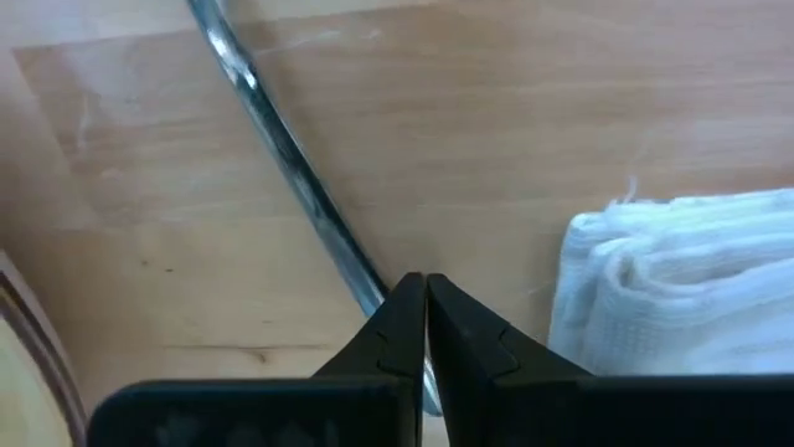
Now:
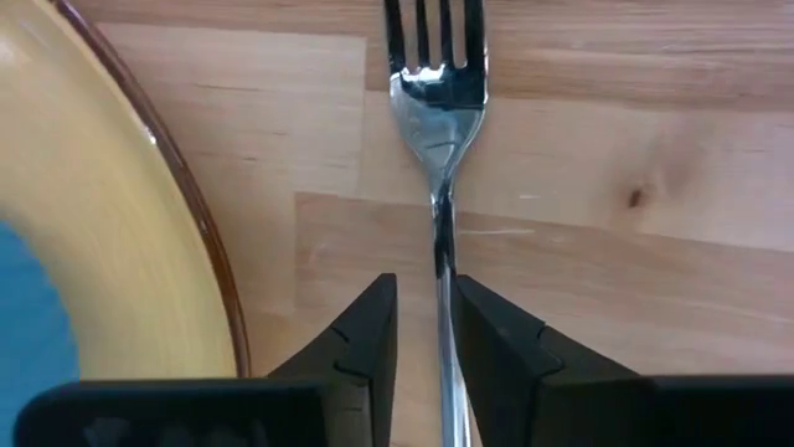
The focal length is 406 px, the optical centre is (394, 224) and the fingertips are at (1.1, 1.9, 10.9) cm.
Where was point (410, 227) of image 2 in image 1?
[186, 65]
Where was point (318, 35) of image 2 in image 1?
out of view
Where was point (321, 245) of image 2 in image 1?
[84, 122]
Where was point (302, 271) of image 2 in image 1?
[78, 165]
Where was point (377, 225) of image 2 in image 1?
[141, 72]
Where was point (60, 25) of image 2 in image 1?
out of view
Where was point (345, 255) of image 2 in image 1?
[121, 129]
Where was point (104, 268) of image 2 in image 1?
out of view
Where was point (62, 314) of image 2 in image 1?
out of view
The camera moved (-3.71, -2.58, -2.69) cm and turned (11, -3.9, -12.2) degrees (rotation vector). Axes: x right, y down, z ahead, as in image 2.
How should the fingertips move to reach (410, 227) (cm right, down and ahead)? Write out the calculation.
In image 1: (186, 65)
Lens distortion: small
Corrected for the turn = (186, 65) rotated by (-11, 3.9, 12.2) degrees = (258, 119)
Disparity in x = 258 − 410 = -152 px
Pixels from centre = 258 − 394 = -136 px
Depth = (focal length × move right − pixels from centre × move ahead) ÷ disparity = (406 × (-3.71) − (-136) × (-2.69)) ÷ (-152) = (-1506.26 − 365.84) ÷ (-152) = -1872.1 ÷ (-152) = 12.3 cm
Right of the camera = (x − centre x) × depth ÷ focal length = (410 − 394) × 12.3 ÷ 406 = 0.5 cm
Down from the camera = (y − centre y) × depth ÷ focal length = (227 − 224) × 12.3 ÷ 406 = 0.1 cm
Offset = (right, down, depth) − fingertips = (0.5, 0.1, 12.3) − (1.1, 1.9, 10.9) = (-0.6, -1.8, 1.4) cm
Is that point where the fingertips would close? no
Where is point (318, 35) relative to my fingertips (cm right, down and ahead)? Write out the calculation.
In image 1: out of view, so can't triangulate
Estimated depth ≈ 11.0 cm
Right of the camera = (x − centre x) × depth ÷ focal length = (318 − 394) × 11.0 ÷ 406 = -2.1 cm
Down from the camera = (y − centre y) × depth ÷ focal length = (35 − 224) × 11.0 ÷ 406 = -5.1 cm
Offset = (right, down, depth) − fingertips = (-2.1, -5.1, 11.0) − (1.1, 1.9, 10.9) = (-3.2, -7.0, 0.1) cm
Is that point where the fingertips would close? no
